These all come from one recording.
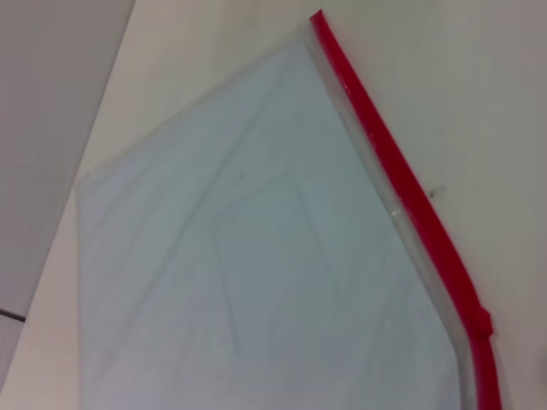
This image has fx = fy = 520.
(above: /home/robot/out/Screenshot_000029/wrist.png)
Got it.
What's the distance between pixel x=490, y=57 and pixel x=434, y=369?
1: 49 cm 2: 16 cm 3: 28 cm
2
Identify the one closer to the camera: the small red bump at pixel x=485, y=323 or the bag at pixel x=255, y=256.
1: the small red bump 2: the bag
1
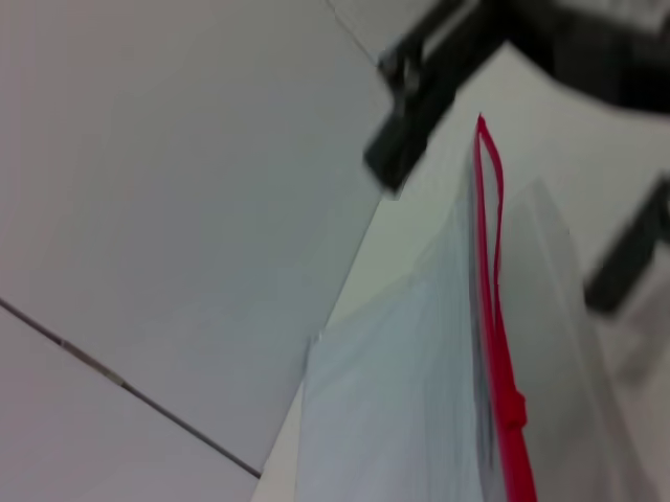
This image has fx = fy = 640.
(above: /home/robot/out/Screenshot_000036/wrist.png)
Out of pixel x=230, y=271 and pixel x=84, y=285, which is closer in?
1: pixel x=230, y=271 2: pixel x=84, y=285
2
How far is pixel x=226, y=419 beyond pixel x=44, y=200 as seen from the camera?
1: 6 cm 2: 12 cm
1
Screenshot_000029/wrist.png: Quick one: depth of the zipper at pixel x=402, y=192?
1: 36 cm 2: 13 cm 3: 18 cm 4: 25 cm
4
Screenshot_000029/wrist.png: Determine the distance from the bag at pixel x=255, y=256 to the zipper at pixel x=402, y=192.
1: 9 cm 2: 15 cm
1
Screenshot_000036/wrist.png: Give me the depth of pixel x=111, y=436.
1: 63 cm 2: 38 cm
2
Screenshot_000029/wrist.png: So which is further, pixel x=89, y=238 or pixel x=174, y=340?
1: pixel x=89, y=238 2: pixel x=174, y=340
1
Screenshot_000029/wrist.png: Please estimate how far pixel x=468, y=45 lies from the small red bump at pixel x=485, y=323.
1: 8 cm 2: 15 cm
2
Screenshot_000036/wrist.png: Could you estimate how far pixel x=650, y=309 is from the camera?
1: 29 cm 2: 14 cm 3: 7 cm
1
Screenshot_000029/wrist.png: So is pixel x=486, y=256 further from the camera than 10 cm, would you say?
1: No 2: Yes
2
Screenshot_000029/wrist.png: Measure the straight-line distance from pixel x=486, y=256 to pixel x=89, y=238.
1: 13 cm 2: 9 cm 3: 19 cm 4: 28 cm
4
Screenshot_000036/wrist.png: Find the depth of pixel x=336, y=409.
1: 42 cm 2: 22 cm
1
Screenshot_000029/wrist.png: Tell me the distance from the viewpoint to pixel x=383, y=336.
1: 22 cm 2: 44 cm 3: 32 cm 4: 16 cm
1
